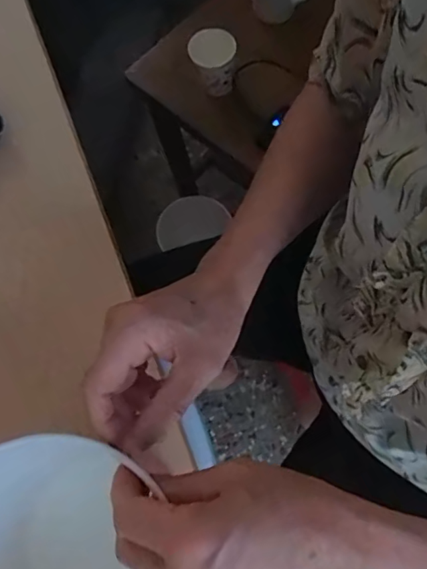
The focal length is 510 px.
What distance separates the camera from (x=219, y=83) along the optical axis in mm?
790

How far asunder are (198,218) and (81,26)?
30.08 inches

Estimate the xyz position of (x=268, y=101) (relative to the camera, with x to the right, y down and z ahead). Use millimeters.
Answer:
(86, -276, 769)

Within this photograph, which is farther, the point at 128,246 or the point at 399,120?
the point at 128,246

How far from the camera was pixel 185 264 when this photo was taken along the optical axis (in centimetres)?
66.6

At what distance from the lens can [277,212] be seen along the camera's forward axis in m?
0.380

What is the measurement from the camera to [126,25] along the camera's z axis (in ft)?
5.190

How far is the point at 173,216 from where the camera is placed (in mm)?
1096

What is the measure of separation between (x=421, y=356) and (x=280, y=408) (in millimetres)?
859

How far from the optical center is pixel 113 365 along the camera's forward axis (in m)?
0.308

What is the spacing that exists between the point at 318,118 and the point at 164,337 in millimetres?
220

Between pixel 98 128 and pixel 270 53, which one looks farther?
pixel 98 128

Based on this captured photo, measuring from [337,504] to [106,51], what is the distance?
5.174ft

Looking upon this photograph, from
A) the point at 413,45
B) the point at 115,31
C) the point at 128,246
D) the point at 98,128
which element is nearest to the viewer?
the point at 413,45

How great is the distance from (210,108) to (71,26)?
0.826 m

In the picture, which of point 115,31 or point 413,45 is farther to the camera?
point 115,31

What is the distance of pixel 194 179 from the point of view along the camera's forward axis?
4.033ft

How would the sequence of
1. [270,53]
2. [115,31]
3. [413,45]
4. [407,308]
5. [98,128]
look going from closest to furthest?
1. [413,45]
2. [407,308]
3. [270,53]
4. [98,128]
5. [115,31]

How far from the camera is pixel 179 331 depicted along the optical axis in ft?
1.037

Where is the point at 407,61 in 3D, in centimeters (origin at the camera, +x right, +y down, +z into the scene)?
(10.6, -12.2, 26.7)

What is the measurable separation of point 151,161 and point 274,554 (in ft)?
3.919

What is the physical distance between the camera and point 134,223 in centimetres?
125.6

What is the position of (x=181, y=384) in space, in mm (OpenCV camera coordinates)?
(-18, 62, 315)
